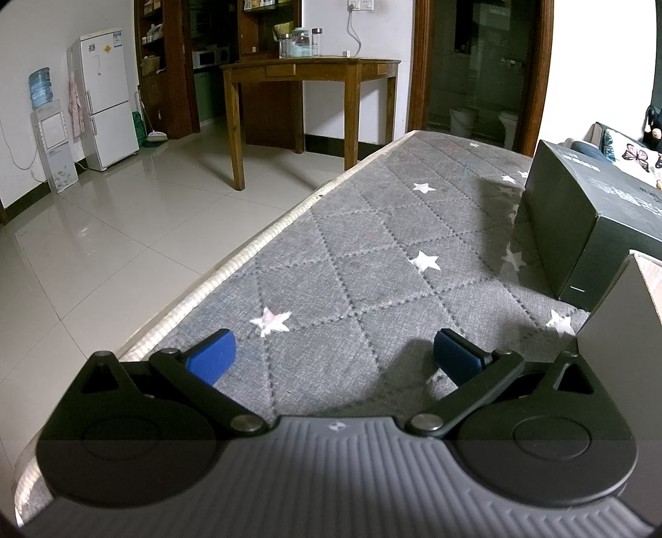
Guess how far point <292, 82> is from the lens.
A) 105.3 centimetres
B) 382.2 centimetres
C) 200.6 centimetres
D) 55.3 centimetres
C
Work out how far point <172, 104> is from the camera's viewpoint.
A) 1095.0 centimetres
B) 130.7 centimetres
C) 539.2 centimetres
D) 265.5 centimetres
D
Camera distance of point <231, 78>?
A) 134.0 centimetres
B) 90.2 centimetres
A
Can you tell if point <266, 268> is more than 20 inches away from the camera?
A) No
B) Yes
A
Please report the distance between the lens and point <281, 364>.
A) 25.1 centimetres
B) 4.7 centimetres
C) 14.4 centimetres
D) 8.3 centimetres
C
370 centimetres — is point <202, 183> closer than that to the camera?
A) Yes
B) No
A
